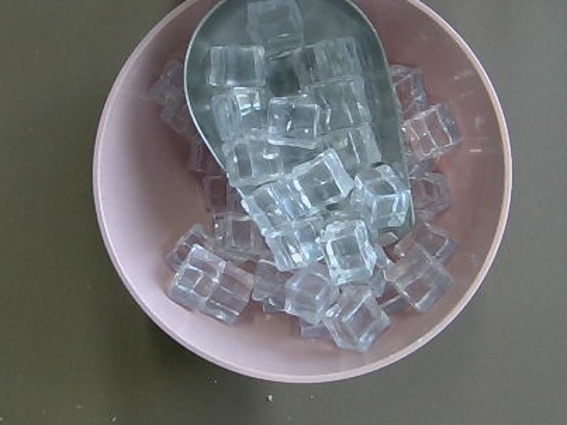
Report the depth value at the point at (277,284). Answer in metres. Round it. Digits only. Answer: 0.34
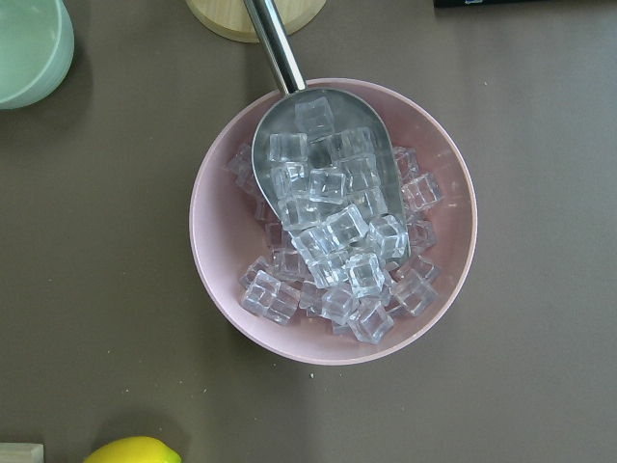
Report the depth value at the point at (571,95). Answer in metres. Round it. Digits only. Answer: 0.40
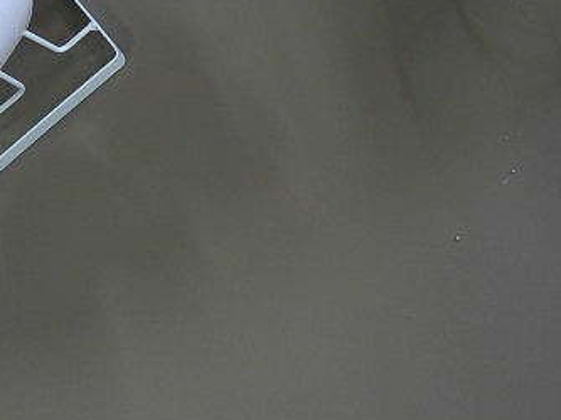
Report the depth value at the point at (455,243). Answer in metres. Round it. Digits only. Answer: 0.44
